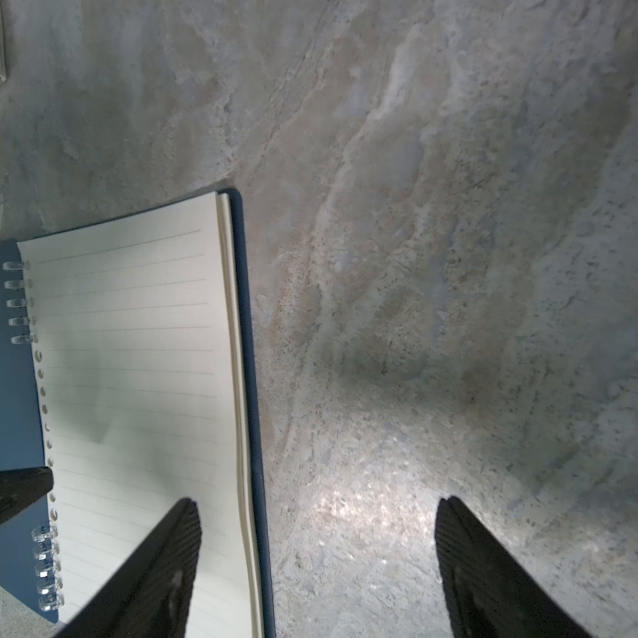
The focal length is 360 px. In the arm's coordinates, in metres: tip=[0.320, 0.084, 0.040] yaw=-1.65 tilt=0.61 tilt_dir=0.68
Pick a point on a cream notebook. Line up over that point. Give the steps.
Cream notebook: pixel (129, 286)
Where the gripper would land: (359, 458)
Gap right in the image ≈ -0.117 m
Gap up in the image ≈ 0.060 m
Image right, in the arm's axes = (cos(yaw), sin(yaw)) = (cos(-1.65), sin(-1.65)) = (-0.079, -0.997)
Image up, in the arm's axes = (-sin(yaw), cos(yaw)) = (0.997, -0.079)
Move = gap right × image right + gap up × image up = -0.117 × (-0.079, -0.997) + 0.060 × (0.997, -0.079) = (0.069, 0.112) m
New position = tip + move = (0.320, 0.084) + (0.069, 0.112) = (0.389, 0.196) m
Length of the move = √(0.069² + 0.112²) = 0.132 m
Lined up already (within 0.02 m)? 0.132 ≥ 0.02, so no
